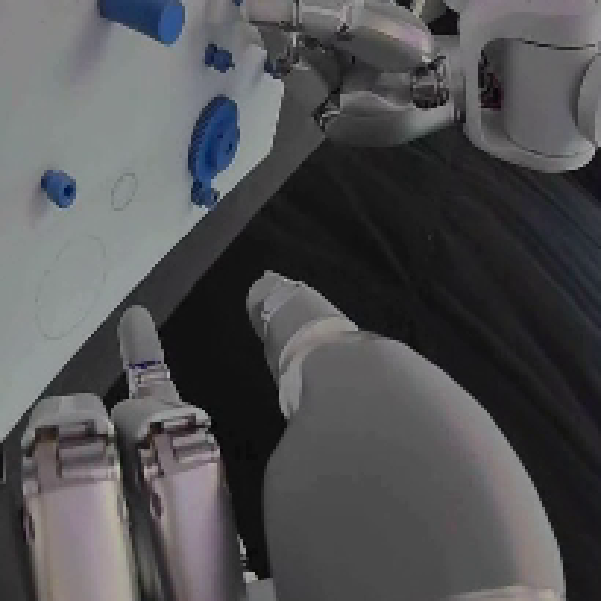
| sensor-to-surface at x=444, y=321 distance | 114 cm |
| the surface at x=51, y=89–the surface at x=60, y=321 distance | 13 cm |
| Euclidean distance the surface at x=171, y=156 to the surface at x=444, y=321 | 101 cm |
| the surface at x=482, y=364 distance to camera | 110 cm |
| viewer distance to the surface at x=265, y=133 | 43 cm |
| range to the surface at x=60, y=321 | 23 cm |
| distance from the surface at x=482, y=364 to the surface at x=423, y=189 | 63 cm |
